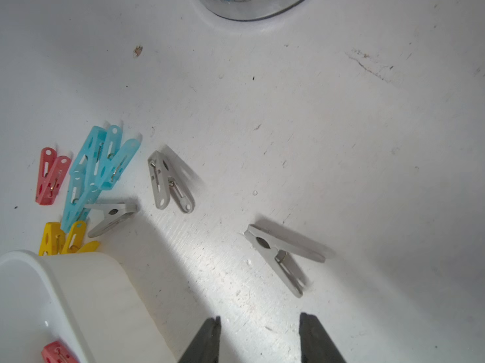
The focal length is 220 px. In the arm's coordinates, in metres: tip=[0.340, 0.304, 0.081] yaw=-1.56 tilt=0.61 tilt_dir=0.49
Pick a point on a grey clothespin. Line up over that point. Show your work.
Grey clothespin: pixel (274, 248)
Going straight down, the gripper lands at: (277, 276)
Error right in the picture ≈ -0.001 m
Error up in the picture ≈ 0.020 m
Picture right, in the arm's axes = (cos(yaw), sin(yaw)) = (cos(-1.56), sin(-1.56)) = (0.011, -1.000)
Picture up, in the arm's axes = (-sin(yaw), cos(yaw)) = (1.000, 0.011)
Move = error right * picture right + error up * picture up = -0.001 * (0.011, -1.000) + 0.020 * (1.000, 0.011) = (0.020, 0.001) m
Goal = tip + move = (0.340, 0.304) + (0.020, 0.001) = (0.360, 0.305) m
Length of the move = sqrt(0.020^2 + 0.001^2) = 0.02002 m
Already lined up (within 0.02 m)? 0.02002 >= 0.02, so no
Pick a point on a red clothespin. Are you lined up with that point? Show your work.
Red clothespin: pixel (53, 166)
Going straight down, the gripper lands at: (277, 276)
Error right in the picture ≈ -0.238 m
Error up in the picture ≈ 0.089 m
Picture right, in the arm's axes = (cos(yaw), sin(yaw)) = (cos(-1.56), sin(-1.56)) = (0.011, -1.000)
Picture up, in the arm's axes = (-sin(yaw), cos(yaw)) = (1.000, 0.011)
Move = error right * picture right + error up * picture up = -0.238 * (0.011, -1.000) + 0.089 * (1.000, 0.011) = (0.086, 0.239) m
Goal = tip + move = (0.340, 0.304) + (0.086, 0.239) = (0.426, 0.543) m
Length of the move = sqrt(0.086^2 + 0.239^2) = 0.254 m
Lined up (within 0.02 m)? 0.254 >= 0.02, so no
